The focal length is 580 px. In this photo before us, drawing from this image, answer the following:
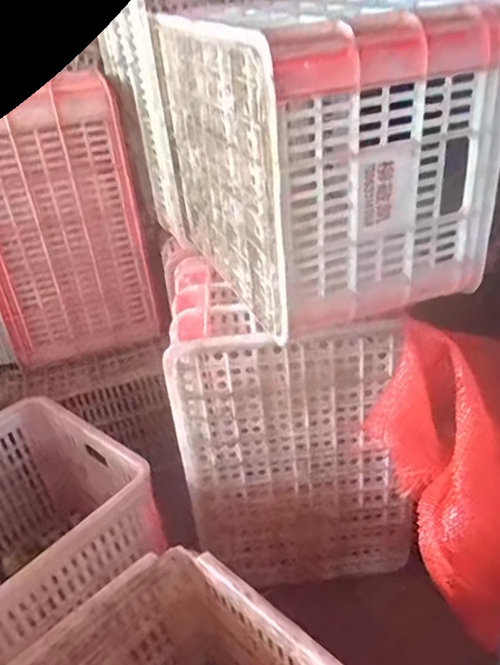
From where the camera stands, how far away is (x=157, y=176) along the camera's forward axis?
1003 mm

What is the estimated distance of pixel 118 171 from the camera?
1.016m

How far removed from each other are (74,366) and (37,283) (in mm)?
180

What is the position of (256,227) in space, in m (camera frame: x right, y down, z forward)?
(0.008, -0.121, 0.665)

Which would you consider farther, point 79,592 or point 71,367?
point 71,367

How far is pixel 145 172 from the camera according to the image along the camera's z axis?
1078 millimetres

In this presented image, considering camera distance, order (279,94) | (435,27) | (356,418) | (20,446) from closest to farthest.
(279,94) → (435,27) → (356,418) → (20,446)

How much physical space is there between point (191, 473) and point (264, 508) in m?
0.134

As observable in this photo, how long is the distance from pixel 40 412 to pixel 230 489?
1.310ft

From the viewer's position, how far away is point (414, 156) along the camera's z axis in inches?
24.80

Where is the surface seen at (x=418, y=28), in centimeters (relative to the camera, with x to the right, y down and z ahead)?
(16.4, -29.7, 56.1)

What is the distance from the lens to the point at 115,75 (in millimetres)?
1027

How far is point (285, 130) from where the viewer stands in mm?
569

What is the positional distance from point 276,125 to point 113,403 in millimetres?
738

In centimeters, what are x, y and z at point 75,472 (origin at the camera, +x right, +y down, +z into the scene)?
(-33.9, 27.3, 113.3)

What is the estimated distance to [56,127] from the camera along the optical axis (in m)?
0.962

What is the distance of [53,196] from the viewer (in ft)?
3.334

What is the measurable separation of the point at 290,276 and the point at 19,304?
641 millimetres

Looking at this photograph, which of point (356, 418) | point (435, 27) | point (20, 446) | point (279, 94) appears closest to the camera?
point (279, 94)

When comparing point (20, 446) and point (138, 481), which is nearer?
point (138, 481)

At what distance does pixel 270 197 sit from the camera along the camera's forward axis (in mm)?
606

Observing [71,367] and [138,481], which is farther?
[71,367]

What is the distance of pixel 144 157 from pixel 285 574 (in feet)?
2.533
